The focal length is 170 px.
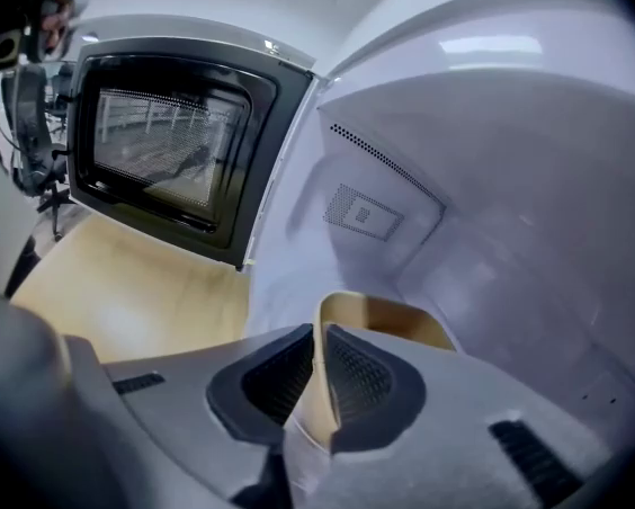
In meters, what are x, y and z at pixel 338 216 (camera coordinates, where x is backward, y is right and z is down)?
(-0.234, 0.029, -0.053)

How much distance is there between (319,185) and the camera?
19.0cm

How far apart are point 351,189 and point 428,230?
17.5 centimetres

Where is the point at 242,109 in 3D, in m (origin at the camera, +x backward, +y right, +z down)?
(-0.119, -0.070, -0.133)

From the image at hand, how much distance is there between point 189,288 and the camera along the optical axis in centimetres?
18.5

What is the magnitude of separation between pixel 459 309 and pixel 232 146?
14.98 inches

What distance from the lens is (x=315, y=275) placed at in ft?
0.75

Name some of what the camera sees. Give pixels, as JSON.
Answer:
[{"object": "microwave", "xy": [497, 219]}, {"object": "food container", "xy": [394, 318]}]

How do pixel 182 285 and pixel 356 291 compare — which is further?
pixel 356 291

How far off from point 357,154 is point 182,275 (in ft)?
0.84

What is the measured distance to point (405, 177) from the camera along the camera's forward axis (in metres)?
0.19

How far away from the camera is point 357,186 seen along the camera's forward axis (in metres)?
0.21

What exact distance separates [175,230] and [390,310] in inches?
10.73

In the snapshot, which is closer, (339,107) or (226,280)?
(339,107)

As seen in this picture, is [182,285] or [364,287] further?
[364,287]

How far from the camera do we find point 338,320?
5.91 inches

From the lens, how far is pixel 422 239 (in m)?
0.29

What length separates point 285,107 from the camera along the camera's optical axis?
0.12 m
